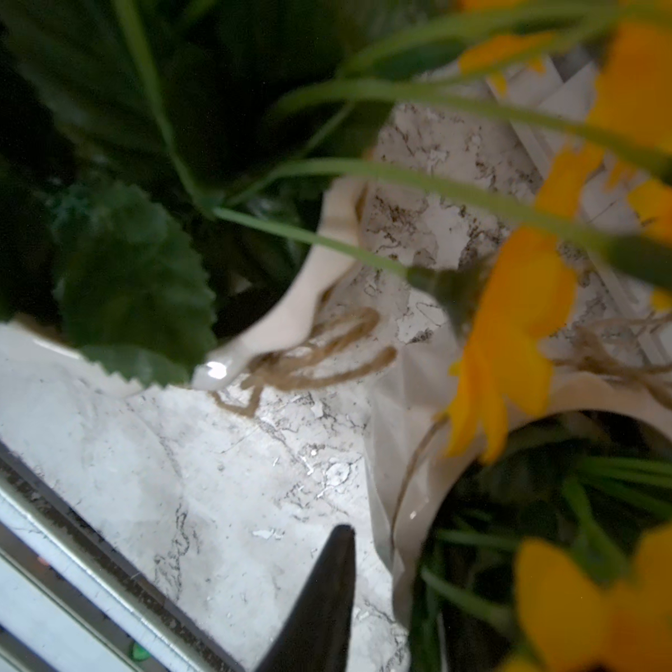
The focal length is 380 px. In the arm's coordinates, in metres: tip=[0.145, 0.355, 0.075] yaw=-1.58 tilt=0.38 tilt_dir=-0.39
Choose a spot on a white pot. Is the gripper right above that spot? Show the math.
White pot: pixel (282, 330)
Spot straight below the gripper: (366, 441)
Error right in the picture ≈ -0.023 m
Error up in the picture ≈ 0.053 m
Picture right, in the arm's axes = (cos(yaw), sin(yaw)) = (cos(-1.58), sin(-1.58)) = (-0.009, -1.000)
Picture up, in the arm's axes = (-sin(yaw), cos(yaw)) = (1.000, -0.009)
Move = error right × picture right + error up × picture up = -0.023 × (-0.009, -1.000) + 0.053 × (1.000, -0.009) = (0.053, 0.023) m
New position = tip + move = (0.145, 0.355) + (0.053, 0.023) = (0.198, 0.378) m
Distance to move = √(0.053² + 0.023²) = 0.058 m
Lined up (within 0.02 m)? 0.058 ≥ 0.02, so no
